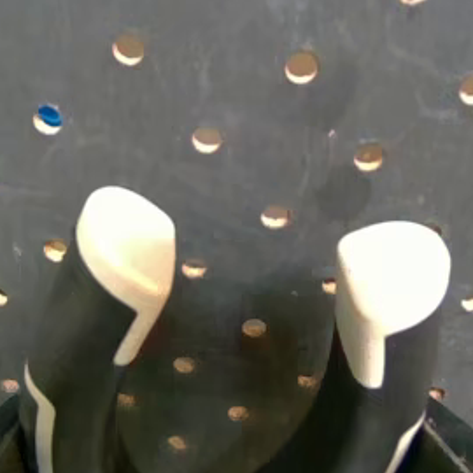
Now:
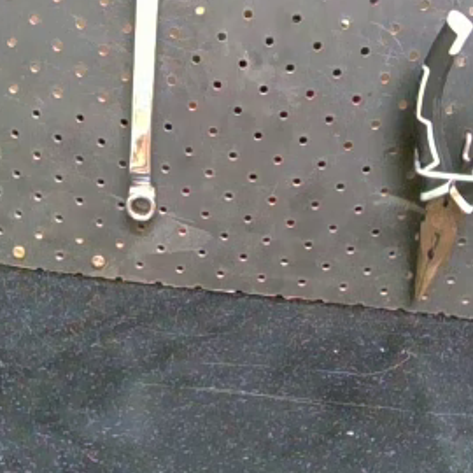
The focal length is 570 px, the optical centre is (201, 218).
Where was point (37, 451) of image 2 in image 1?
out of view
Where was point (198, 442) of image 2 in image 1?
out of view
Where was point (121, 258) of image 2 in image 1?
out of view
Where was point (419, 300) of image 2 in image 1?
out of view
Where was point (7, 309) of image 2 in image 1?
out of view
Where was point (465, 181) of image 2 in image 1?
out of view
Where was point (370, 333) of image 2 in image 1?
out of view
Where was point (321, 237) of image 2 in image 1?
out of view
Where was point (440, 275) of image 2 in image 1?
out of view
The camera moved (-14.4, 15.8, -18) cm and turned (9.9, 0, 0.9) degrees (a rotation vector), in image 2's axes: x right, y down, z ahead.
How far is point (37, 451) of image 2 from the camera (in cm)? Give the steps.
Match in image 1: out of view, so can't triangulate
Depth by eye: about 25.7 cm
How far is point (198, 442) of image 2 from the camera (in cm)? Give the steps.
Match in image 1: out of view, so can't triangulate
Depth by eye: about 26.8 cm
